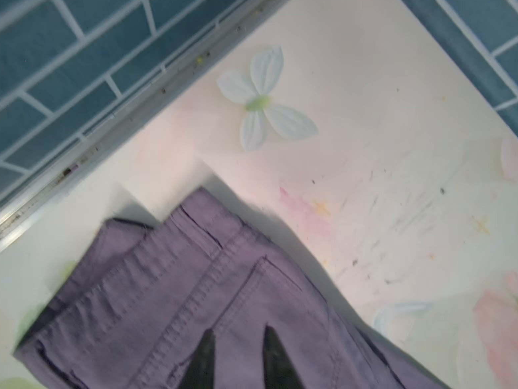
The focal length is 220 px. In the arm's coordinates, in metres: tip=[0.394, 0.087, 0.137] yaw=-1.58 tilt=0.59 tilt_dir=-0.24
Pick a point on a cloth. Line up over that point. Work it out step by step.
Cloth: pixel (156, 285)
Where the gripper would land: (220, 270)
Error right in the image: about -0.058 m
Error up in the image: about -0.011 m
Image right, in the arm's axes = (cos(yaw), sin(yaw)) = (cos(-1.58), sin(-1.58)) = (-0.009, -1.000)
Image up, in the arm's axes = (-sin(yaw), cos(yaw)) = (1.000, -0.009)
Move = error right * image right + error up * image up = -0.058 * (-0.009, -1.000) + (-0.011) * (1.000, -0.009) = (-0.010, 0.058) m
Goal = tip + move = (0.394, 0.087) + (-0.010, 0.058) = (0.384, 0.145) m
Distance to move = sqrt((-0.010)^2 + 0.058^2) = 0.059 m
Lined up before the move (within 0.02 m)? 0.059 >= 0.02, so no
